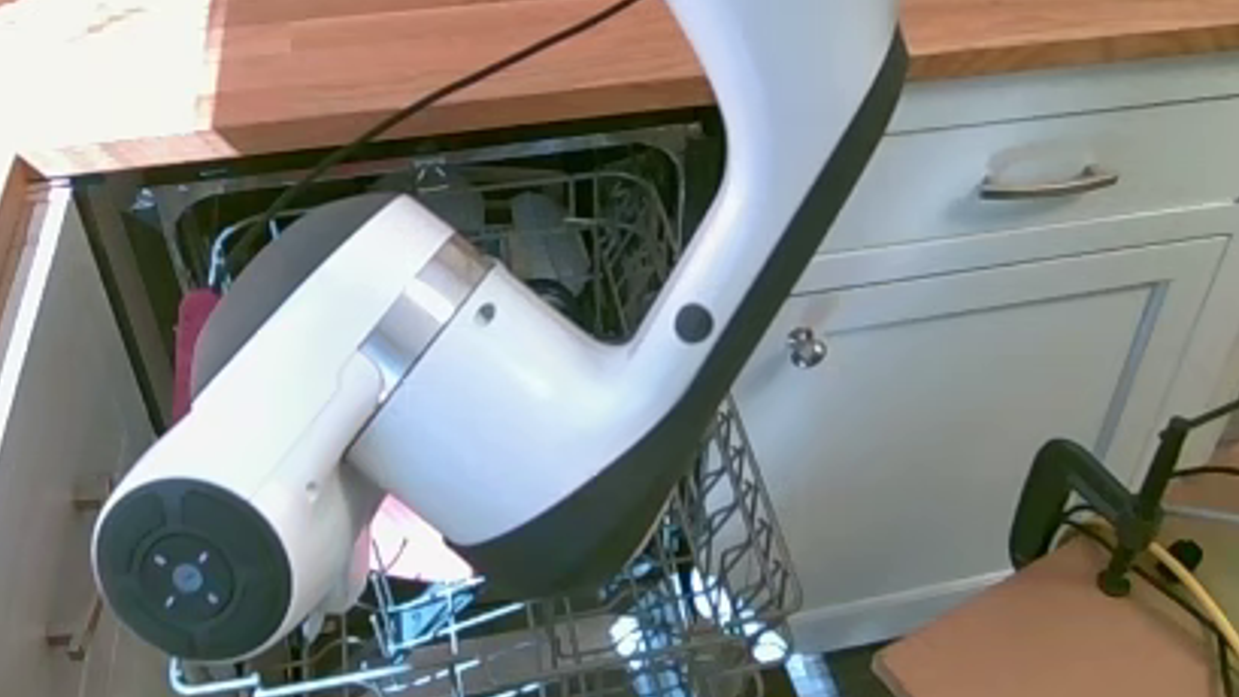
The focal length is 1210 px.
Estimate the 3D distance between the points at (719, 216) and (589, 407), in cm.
8.5
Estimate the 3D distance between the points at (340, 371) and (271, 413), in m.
0.027
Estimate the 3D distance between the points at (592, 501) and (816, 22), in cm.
18.6
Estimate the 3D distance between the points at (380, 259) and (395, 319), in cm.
2.3
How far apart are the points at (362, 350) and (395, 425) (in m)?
0.031
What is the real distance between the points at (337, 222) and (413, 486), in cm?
10.1
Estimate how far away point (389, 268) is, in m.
0.434
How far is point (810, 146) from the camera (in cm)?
40.0
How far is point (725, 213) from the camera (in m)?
0.421
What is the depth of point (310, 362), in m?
0.421
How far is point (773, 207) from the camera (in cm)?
41.0
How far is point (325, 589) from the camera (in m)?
0.594
